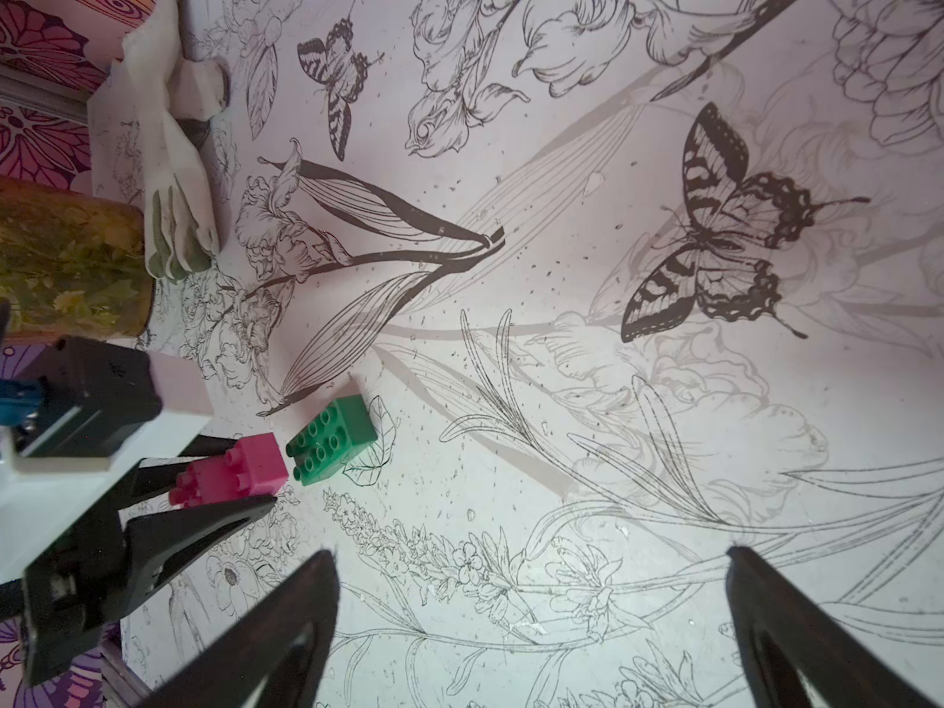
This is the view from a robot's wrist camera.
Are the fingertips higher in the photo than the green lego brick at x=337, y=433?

Nope.

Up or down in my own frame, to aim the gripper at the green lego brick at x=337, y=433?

Down.

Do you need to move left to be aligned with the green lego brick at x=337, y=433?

Yep.

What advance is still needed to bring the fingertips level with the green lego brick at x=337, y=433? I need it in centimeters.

About 13.6 cm.

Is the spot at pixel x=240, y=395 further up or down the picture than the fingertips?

Up.

